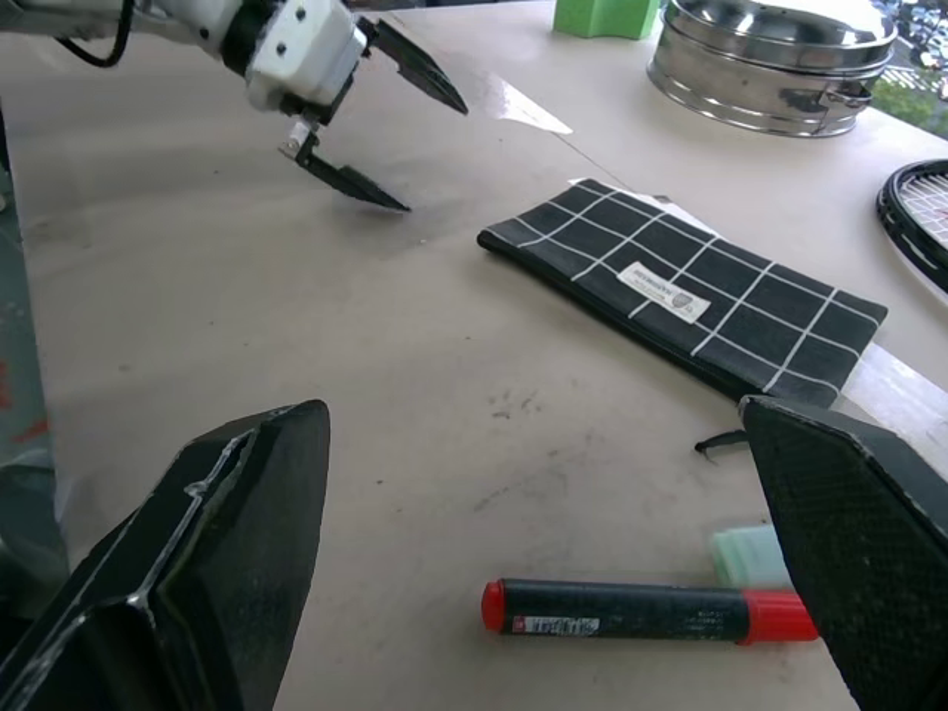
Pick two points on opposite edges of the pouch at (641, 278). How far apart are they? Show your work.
Real size ~ 20.6 cm
Edge pixels: (508, 219), (849, 371)
Apparent size = sqrt((849 - 508)**2 + (371 - 219)**2) = 373 px
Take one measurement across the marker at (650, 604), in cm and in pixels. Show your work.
Real size ~ 1.7 cm
Edge pixels: (649, 639), (651, 585)
Apparent size = sqrt((651 - 649)**2 + (639 - 585)**2) = 54 px
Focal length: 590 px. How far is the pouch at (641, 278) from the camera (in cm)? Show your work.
Distance = focal length * real size / apparent size = 590 * 20.6 / 373 = 32.6 cm
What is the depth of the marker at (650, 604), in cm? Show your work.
Distance = focal length * real size / apparent size = 590 * 1.7 / 54 = 18.6 cm
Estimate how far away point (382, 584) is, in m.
0.206
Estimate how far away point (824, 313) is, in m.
0.331
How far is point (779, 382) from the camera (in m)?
0.287
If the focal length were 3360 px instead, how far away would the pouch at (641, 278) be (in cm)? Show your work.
Distance = focal length * real size / apparent size = 3360 * 20.6 / 373 = 185.6 cm
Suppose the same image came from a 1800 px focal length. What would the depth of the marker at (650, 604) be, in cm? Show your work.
Distance = focal length * real size / apparent size = 1800 * 1.7 / 54 = 56.7 cm
